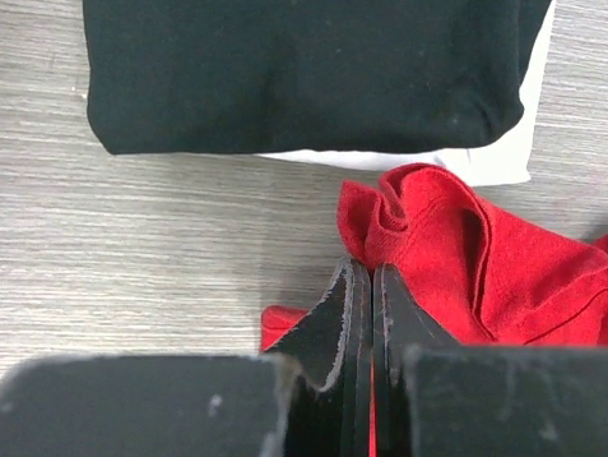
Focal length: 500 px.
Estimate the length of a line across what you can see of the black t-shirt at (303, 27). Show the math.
Real size ≈ 23.2 cm
Edges: (86, 27), (539, 27)
Apparent size = 539 - 86 = 453 px
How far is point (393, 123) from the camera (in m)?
0.248
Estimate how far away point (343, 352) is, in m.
0.079
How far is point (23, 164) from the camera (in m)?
0.261
